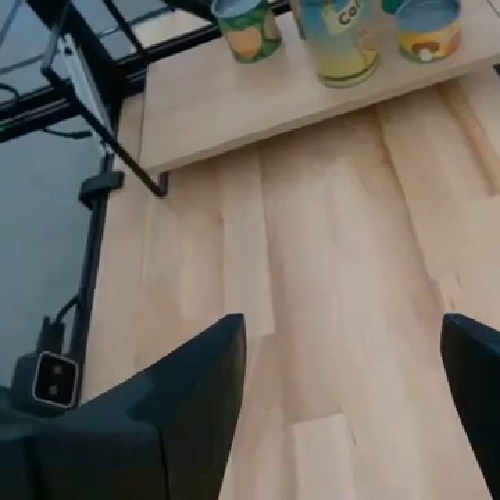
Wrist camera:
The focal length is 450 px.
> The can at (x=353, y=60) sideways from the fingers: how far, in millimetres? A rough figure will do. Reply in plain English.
About 34 mm right, I think.
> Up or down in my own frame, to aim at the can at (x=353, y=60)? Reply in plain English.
Move up in the image.
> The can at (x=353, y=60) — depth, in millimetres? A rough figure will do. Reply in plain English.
The can at (x=353, y=60) sits about 439 mm away.
